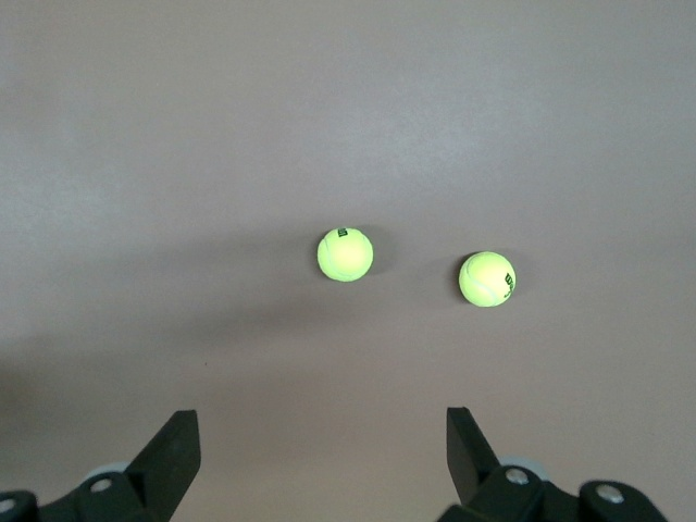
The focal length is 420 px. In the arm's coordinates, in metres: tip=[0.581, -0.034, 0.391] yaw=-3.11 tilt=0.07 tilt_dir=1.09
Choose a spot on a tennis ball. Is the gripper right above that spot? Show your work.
Tennis ball: at (344, 252)
Spot straight below the gripper: (348, 263)
Gap right in the image ≈ -0.004 m
Gap up in the image ≈ 0.013 m
Image right, in the arm's axes = (cos(yaw), sin(yaw)) = (cos(-3.11), sin(-3.11)) = (-1.000, -0.032)
Image up, in the arm's axes = (-sin(yaw), cos(yaw)) = (0.032, -1.000)
Move = gap right * image right + gap up * image up = -0.004 * (-1.000, -0.032) + 0.013 * (0.032, -1.000) = (0.004, -0.013) m
Goal = tip + move = (0.581, -0.034) + (0.004, -0.013) = (0.585, -0.047) m
Distance to move = sqrt(0.004^2 + (-0.013)^2) = 0.014 m
Lined up (within 0.02 m)? 0.014 < 0.02, so yes
